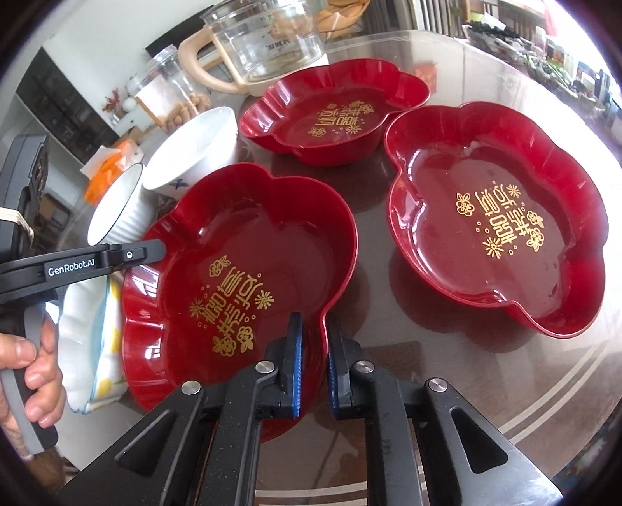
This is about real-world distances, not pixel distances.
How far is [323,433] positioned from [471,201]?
0.174 meters

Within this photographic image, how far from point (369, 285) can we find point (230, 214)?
0.120 metres

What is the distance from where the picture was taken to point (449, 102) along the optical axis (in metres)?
0.192

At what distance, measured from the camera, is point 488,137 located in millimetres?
137

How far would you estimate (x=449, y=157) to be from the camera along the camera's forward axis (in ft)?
0.491

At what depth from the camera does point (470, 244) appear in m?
0.123

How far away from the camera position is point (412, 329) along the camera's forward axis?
0.399 ft

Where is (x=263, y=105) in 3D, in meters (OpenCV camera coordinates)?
(-0.047, -0.162, 0.216)

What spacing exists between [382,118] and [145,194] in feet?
0.816

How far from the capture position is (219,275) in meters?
0.168

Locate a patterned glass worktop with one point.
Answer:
(486,374)

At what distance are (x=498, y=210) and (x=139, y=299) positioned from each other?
274mm

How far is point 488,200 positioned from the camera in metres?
0.129

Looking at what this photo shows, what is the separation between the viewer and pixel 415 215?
0.138 meters

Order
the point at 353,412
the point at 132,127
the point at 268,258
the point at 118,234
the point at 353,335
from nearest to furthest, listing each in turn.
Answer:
1. the point at 353,412
2. the point at 353,335
3. the point at 268,258
4. the point at 118,234
5. the point at 132,127

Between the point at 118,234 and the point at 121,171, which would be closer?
the point at 118,234

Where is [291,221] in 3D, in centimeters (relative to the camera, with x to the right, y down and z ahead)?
(-1.1, -2.5, 16.3)
